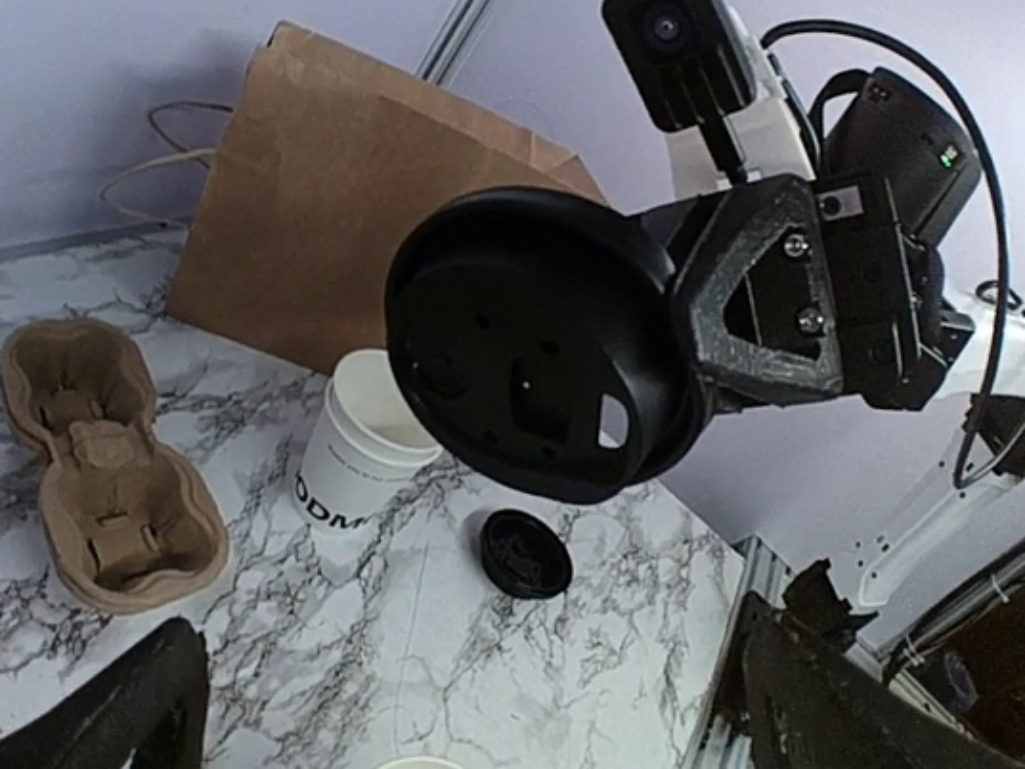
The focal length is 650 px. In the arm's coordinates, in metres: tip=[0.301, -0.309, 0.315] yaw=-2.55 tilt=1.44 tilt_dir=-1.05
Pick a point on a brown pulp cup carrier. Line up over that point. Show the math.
Brown pulp cup carrier: at (136, 534)
Where the gripper would land: below the image
Error right in the image: about -0.081 m
Error up in the image: about 0.179 m
Image right, in the arm's axes = (cos(yaw), sin(yaw)) = (cos(-2.55), sin(-2.55)) = (-0.830, -0.558)
Image up, in the arm's axes = (-sin(yaw), cos(yaw)) = (0.558, -0.830)
Move = error right * image right + error up * image up = -0.081 * (-0.830, -0.558) + 0.179 * (0.558, -0.830) = (0.167, -0.103) m
Target = tip + move = (0.301, -0.309) + (0.167, -0.103) = (0.468, -0.412) m
Length of the move = sqrt(0.167^2 + (-0.103)^2) = 0.196 m
Already lined up (within 0.02 m)? 0.196 >= 0.02, so no
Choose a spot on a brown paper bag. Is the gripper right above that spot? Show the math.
Brown paper bag: at (345, 148)
Where the gripper would land: below the image
Error right in the image: about -0.059 m
Error up in the image: about 0.412 m
Image right, in the arm's axes = (cos(yaw), sin(yaw)) = (cos(-2.55), sin(-2.55)) = (-0.830, -0.558)
Image up, in the arm's axes = (-sin(yaw), cos(yaw)) = (0.558, -0.830)
Move = error right * image right + error up * image up = -0.059 * (-0.830, -0.558) + 0.412 * (0.558, -0.830) = (0.279, -0.309) m
Target = tip + move = (0.301, -0.309) + (0.279, -0.309) = (0.580, -0.618) m
Length of the move = sqrt(0.279^2 + (-0.309)^2) = 0.416 m
Lined up (within 0.02 m)? 0.416 >= 0.02, so no
